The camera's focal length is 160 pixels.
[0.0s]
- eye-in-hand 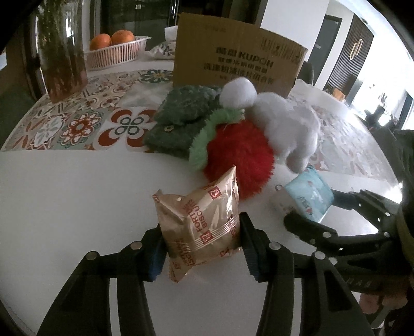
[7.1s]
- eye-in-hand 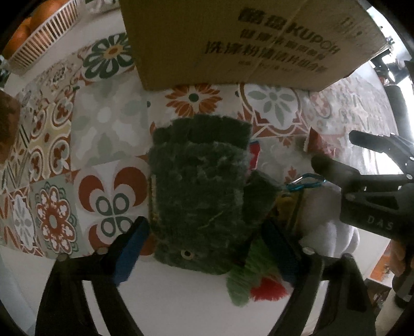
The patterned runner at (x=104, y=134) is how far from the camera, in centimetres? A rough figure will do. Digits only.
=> 13
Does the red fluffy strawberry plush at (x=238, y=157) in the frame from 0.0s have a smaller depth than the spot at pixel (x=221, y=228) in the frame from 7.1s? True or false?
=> false
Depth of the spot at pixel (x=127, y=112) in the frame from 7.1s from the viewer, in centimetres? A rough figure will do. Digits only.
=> 13
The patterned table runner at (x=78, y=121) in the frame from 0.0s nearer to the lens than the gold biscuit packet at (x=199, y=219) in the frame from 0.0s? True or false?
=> false
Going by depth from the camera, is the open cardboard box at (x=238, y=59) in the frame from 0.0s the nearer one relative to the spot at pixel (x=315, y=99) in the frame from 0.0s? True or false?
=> true
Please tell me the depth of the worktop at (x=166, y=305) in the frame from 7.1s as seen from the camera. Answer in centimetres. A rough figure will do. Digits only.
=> 13
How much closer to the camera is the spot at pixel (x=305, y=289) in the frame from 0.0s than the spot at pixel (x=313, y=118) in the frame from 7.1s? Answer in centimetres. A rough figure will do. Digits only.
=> 11
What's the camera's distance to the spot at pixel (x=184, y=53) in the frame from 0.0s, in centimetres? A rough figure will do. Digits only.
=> 20
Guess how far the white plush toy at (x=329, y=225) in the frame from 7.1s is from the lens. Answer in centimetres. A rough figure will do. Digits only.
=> 8
